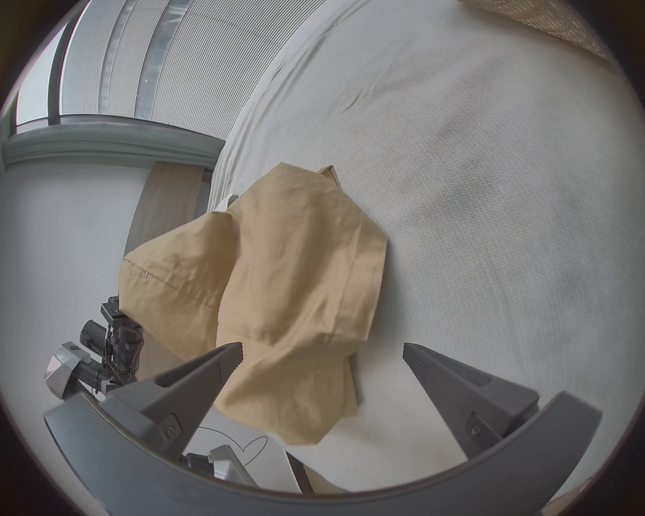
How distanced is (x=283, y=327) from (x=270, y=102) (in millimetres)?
521

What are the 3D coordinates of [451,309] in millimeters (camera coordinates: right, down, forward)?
(75, 30, 85)

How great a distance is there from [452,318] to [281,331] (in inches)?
4.02

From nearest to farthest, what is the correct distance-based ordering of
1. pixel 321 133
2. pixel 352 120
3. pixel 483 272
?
pixel 483 272 → pixel 352 120 → pixel 321 133

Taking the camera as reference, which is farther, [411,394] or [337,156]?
[337,156]

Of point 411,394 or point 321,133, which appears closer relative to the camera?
point 411,394

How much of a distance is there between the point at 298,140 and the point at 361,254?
0.214 meters

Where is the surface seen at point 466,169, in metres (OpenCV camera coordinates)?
(0.087, -0.054, 0.079)

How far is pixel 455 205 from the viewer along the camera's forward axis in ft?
0.283

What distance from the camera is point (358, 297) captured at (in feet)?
0.337

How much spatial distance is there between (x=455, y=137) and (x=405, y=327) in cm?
13.0

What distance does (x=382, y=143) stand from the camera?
126 millimetres

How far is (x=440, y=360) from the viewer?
2.40 inches

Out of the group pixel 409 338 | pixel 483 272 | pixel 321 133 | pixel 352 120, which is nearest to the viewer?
pixel 483 272

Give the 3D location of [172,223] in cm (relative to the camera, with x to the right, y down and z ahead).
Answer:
(-91.0, -21.4, 85.1)

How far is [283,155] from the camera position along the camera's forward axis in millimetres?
258

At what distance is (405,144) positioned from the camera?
0.110m

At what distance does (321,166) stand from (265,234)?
0.115 m

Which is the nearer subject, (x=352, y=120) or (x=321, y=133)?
(x=352, y=120)

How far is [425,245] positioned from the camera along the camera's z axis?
10.0cm

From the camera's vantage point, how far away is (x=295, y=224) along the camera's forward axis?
0.371ft

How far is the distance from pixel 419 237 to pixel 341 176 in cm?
9.7

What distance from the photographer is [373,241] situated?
0.377 feet
